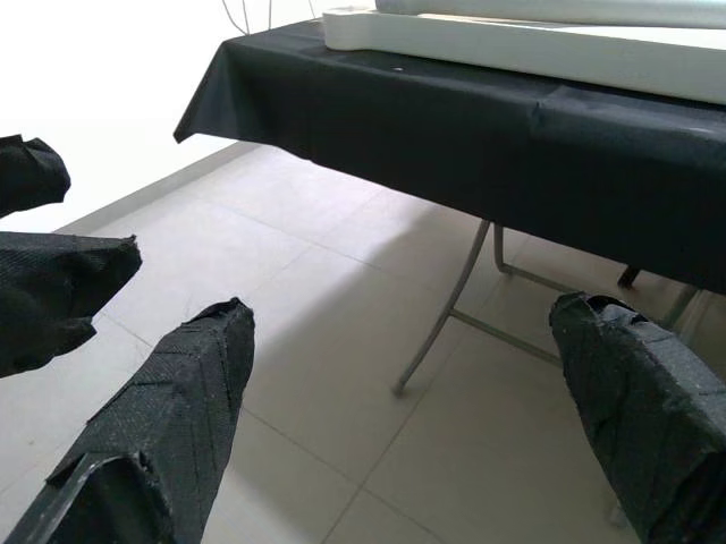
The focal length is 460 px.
how far is the surface at (410, 133) from the surface at (584, 365) in real life
A. 13 in
B. 7 in
A

How far is the surface at (564, 125) from me, looking through this camera?
A. 1 in
B. 3 in
C. 12 in
D. 6 in
C

Depth to the surface at (584, 365), please.
A. 4 in
B. 6 in
A

The surface at (634, 281) or the surface at (410, 133), which one's closer?
A. the surface at (410, 133)
B. the surface at (634, 281)
A

Of the two, the surface at (423, 409) and the surface at (597, 387), which one is farther back?
A. the surface at (597, 387)
B. the surface at (423, 409)
B

